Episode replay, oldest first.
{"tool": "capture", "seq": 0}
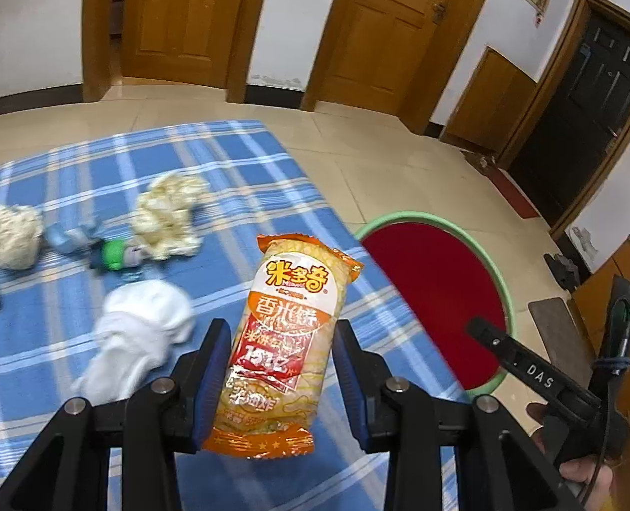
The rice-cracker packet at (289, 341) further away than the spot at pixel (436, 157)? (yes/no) no
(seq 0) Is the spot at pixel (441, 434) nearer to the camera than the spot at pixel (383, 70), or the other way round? the spot at pixel (441, 434)
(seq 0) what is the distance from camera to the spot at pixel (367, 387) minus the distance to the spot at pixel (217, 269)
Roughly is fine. -6 inches
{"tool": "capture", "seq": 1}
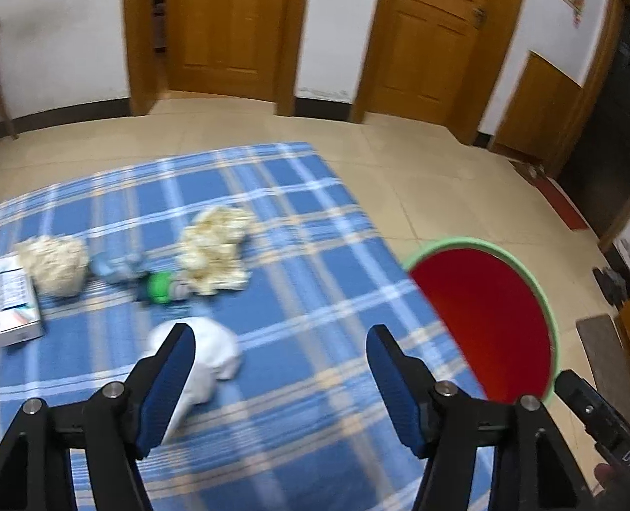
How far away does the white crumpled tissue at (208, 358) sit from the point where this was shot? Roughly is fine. 7 inches
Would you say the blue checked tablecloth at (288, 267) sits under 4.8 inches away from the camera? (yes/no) no
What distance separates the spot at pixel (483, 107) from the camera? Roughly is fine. 67 inches
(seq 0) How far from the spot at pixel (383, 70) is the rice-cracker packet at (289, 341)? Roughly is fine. 88 inches
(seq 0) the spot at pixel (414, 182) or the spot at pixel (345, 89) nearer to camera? the spot at pixel (414, 182)
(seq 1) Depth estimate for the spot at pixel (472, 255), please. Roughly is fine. 14 inches
